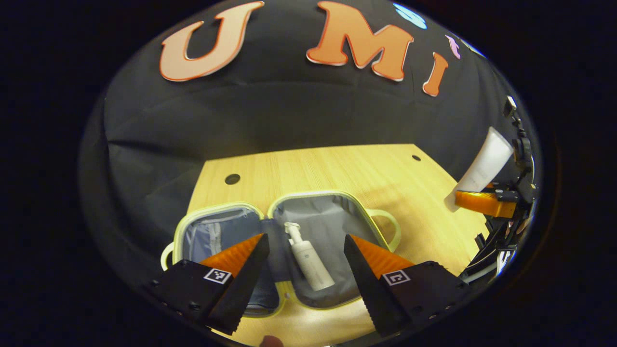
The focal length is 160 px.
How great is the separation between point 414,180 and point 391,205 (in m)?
0.23

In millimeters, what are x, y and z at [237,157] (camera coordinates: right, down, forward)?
(-283, -88, 573)

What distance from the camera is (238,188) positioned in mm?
464

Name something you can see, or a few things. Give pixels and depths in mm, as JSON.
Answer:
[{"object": "wooden table", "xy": [337, 163], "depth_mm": 579}]

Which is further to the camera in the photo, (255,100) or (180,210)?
(180,210)

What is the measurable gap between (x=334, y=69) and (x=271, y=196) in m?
0.46

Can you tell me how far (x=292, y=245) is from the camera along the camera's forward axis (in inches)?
11.58

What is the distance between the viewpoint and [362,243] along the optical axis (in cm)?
12.7

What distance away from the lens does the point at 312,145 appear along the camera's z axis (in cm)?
59.6

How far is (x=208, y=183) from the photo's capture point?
18.33 inches

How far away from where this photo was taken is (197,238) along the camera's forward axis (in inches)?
10.55

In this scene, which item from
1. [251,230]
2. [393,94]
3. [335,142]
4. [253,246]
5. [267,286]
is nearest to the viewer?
[253,246]

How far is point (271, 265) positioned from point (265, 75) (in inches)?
19.58

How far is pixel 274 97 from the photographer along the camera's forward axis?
38.0 centimetres

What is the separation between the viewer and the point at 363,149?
677mm

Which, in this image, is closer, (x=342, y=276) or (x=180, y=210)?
(x=342, y=276)

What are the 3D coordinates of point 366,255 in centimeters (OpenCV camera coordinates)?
(4.8, 7.3, 10.4)

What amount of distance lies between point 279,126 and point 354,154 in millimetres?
343
